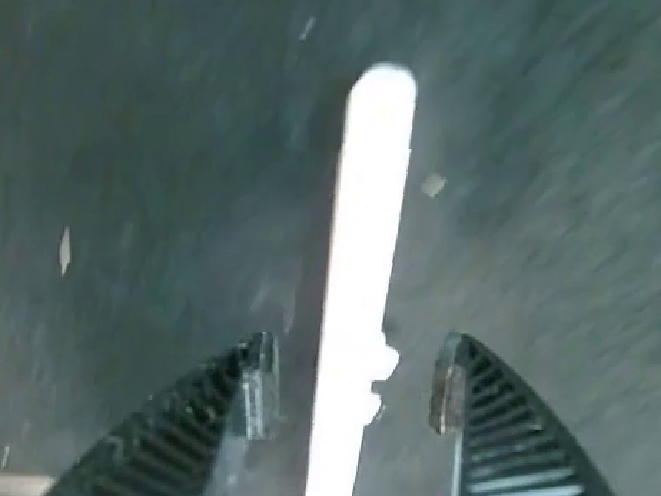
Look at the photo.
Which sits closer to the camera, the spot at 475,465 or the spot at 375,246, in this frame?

the spot at 475,465

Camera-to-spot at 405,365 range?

17.0 cm

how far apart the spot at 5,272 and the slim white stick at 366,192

8.9 cm

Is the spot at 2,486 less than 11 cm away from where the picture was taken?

no

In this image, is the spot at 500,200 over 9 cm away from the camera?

yes

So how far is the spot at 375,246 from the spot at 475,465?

6.5 cm

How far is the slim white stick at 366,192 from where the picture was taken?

14.4 cm

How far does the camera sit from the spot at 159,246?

15.3 cm

